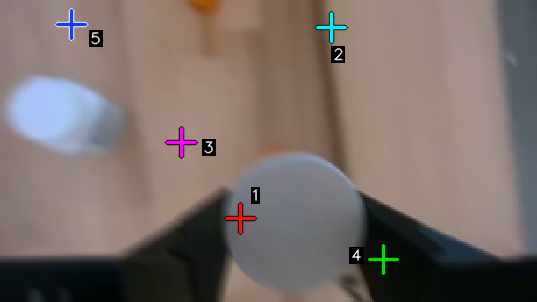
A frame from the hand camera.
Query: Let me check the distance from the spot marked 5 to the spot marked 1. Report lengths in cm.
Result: 27.5 cm
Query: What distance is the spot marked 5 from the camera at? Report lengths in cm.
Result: 24.9 cm
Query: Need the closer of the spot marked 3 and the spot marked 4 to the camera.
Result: the spot marked 4
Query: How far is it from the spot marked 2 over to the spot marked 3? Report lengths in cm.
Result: 18.0 cm
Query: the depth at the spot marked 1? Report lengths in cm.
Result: 8.5 cm
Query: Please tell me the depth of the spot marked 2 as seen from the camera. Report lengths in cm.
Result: 25.3 cm
